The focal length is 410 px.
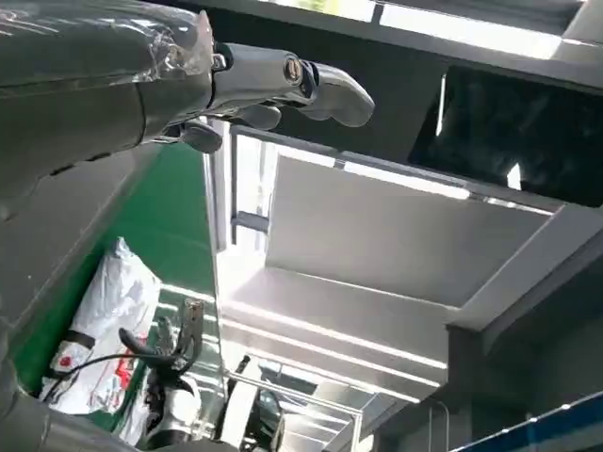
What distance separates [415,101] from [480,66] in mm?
66

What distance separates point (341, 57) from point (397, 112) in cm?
8.2

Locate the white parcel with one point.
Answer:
(105, 310)

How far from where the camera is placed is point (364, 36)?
1.273 ft

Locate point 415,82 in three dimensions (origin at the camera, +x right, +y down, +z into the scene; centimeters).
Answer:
(11.1, -14.1, 40.3)

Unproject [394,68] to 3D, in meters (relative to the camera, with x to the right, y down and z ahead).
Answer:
(0.090, -0.154, 0.399)

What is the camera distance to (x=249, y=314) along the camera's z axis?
373.5 centimetres

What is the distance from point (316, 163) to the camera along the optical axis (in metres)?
2.927

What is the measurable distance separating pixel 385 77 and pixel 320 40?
0.243ft

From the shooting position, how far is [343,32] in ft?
1.279

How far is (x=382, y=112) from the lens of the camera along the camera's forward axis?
1.433 ft

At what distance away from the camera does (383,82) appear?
41.2cm

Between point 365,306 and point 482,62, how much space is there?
3.502 meters

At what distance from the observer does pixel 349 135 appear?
0.471 meters

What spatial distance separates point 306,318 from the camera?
3688mm
